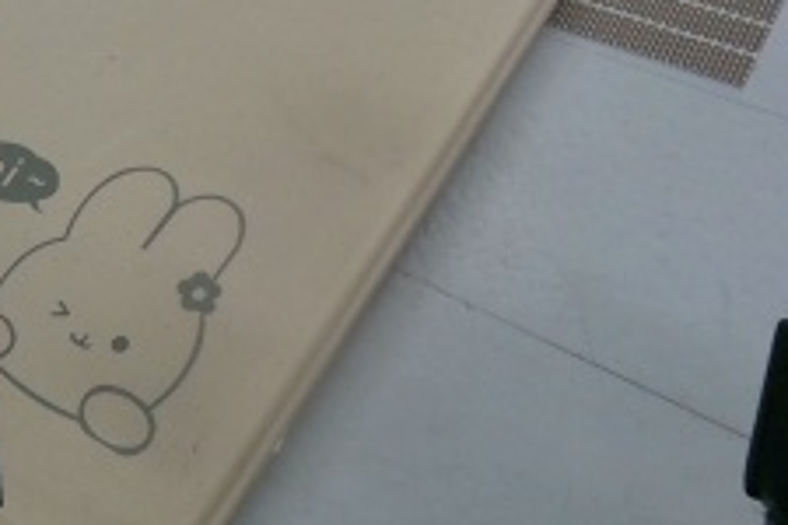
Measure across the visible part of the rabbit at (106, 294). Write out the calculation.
Real span ~ 6.9 cm
Edges: (38, 400), (177, 186)
Span in pixels = sqrt((177 - 38)**2 + (400 - 186)**2) = 255 px
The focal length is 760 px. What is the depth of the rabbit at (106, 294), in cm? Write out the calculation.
Distance = focal length * real span / span in pixels = 760 * 6.9 / 255 = 20.6 cm
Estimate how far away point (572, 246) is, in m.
0.195
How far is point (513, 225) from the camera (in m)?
0.199
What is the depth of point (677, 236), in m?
0.194
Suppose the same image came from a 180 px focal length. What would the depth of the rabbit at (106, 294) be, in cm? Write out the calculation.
Distance = focal length * real span / span in pixels = 180 * 6.9 / 255 = 4.9 cm
